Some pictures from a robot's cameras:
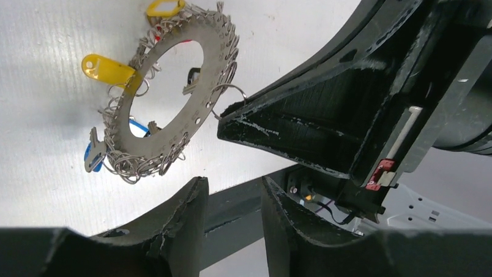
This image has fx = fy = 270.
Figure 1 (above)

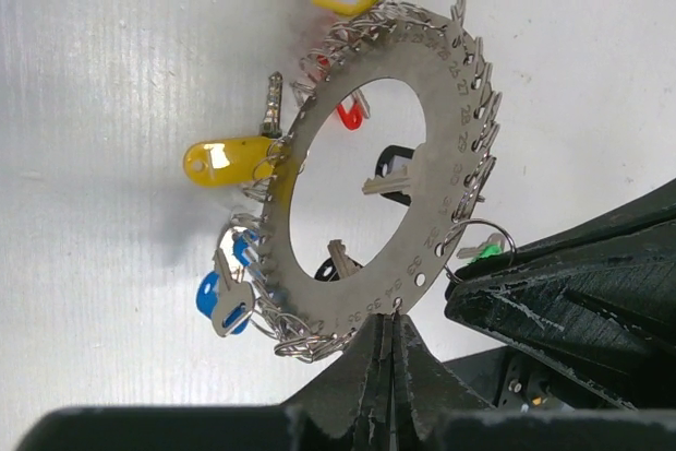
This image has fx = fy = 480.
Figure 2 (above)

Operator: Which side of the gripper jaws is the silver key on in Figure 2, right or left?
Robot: Right.
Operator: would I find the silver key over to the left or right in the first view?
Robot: Left.
